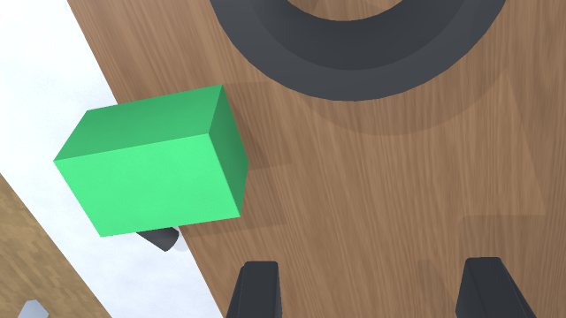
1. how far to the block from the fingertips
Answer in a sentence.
The straight-line distance between the gripper tips and the block is 0.145 m.
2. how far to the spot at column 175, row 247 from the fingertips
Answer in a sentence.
The straight-line distance between the gripper tips and the spot at column 175, row 247 is 0.238 m.
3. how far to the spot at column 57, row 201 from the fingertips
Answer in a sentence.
The straight-line distance between the gripper tips and the spot at column 57, row 201 is 0.250 m.
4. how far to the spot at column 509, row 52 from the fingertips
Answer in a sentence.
The straight-line distance between the gripper tips and the spot at column 509, row 52 is 0.175 m.
